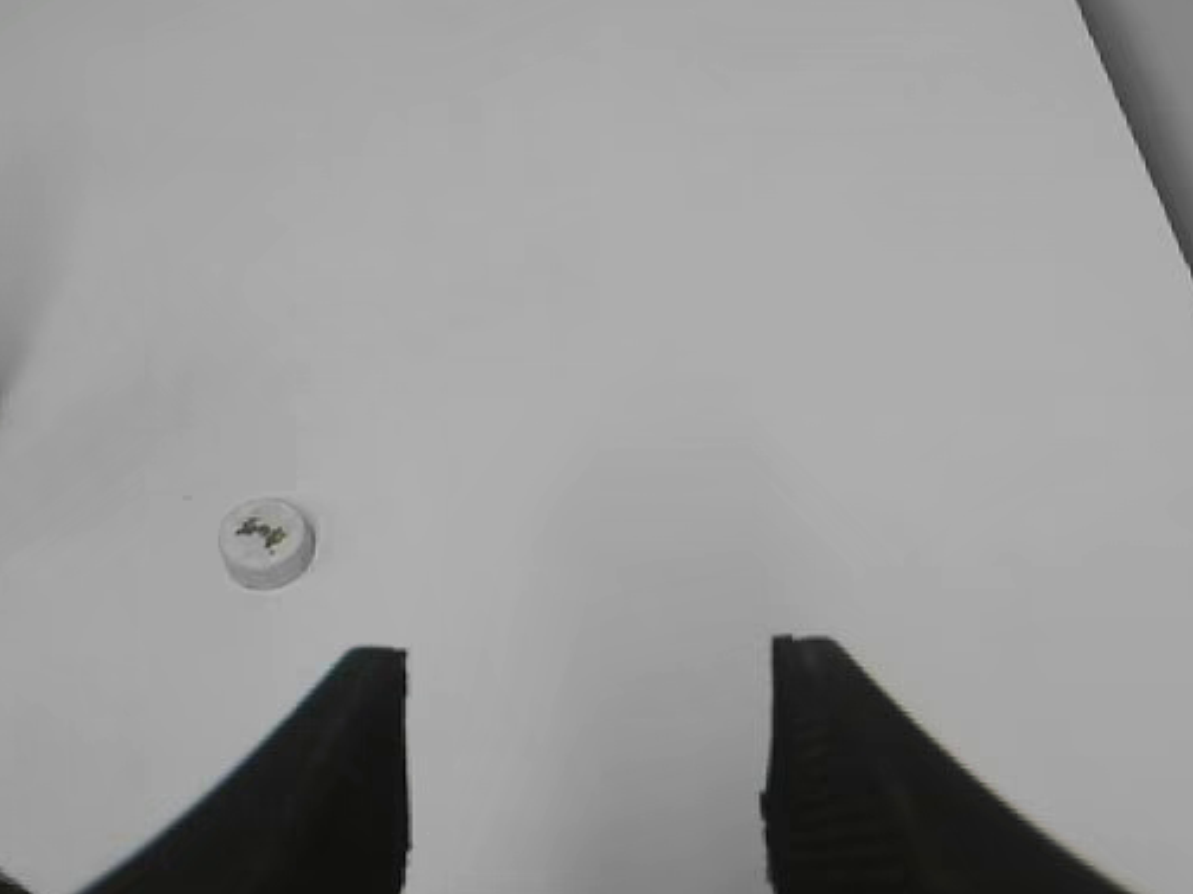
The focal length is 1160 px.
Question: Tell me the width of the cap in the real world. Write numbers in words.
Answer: Three centimetres.

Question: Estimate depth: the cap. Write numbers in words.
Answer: Thirty-eight centimetres.

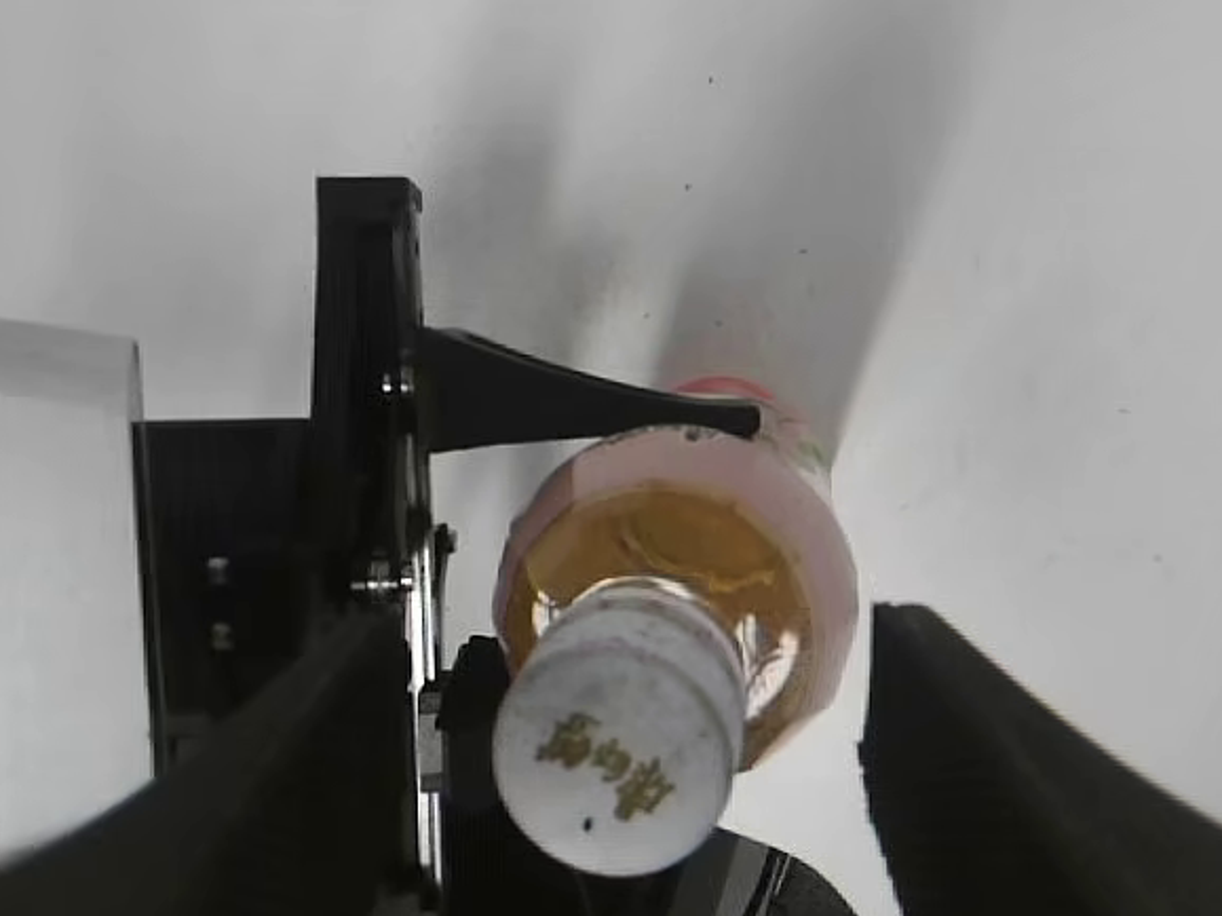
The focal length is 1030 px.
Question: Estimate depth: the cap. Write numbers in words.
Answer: Twelve centimetres.

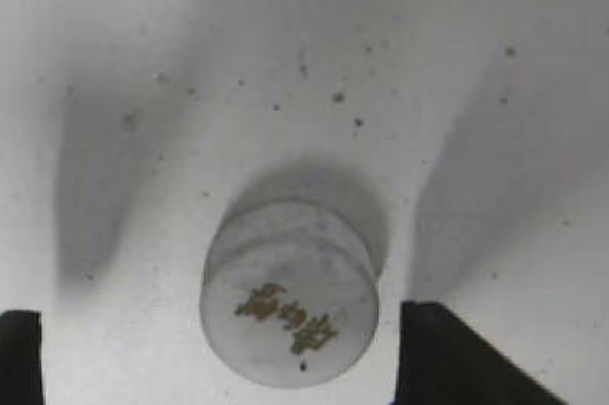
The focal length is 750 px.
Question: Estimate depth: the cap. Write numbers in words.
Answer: Eleven centimetres.

